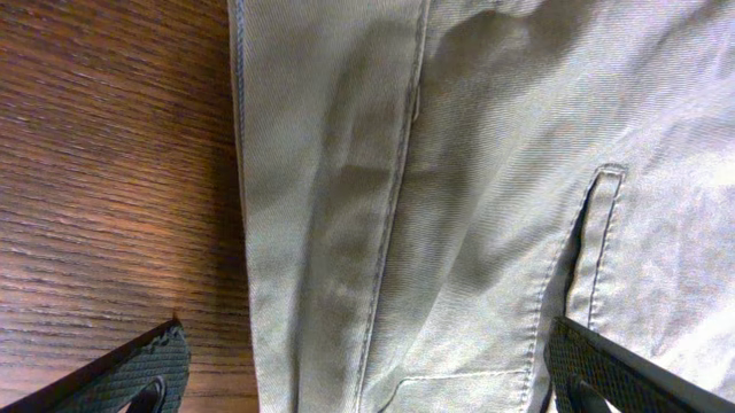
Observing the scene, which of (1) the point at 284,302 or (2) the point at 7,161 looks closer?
(2) the point at 7,161

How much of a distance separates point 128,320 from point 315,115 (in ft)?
0.233

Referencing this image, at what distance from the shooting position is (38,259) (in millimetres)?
85

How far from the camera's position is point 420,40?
9.7 centimetres

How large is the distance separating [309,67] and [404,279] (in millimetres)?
63

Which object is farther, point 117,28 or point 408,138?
point 408,138

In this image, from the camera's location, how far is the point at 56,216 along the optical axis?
3.29 inches

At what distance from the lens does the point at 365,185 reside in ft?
0.334

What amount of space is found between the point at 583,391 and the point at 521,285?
0.051 meters

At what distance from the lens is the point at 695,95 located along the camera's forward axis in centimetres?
13.6

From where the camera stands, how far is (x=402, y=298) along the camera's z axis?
0.361 ft

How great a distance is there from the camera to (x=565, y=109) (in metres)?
0.118

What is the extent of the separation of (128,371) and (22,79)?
6.3cm

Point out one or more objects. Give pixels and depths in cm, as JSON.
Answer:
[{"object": "clothes", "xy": [461, 196], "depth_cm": 11.0}]

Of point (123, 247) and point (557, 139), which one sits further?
point (557, 139)

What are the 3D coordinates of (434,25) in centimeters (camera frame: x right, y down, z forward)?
(1.7, -4.8, 9.8)

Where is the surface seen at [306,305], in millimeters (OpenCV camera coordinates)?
(-18, 28, 106)

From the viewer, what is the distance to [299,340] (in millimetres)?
108
